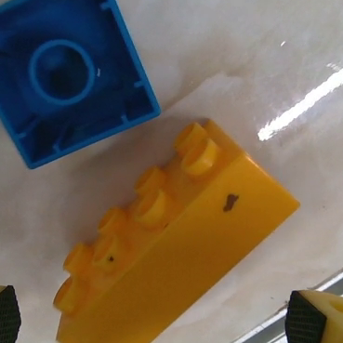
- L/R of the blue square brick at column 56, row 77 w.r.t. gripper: left
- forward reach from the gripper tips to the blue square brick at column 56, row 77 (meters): 0.018
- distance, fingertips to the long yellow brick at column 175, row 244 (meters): 0.023
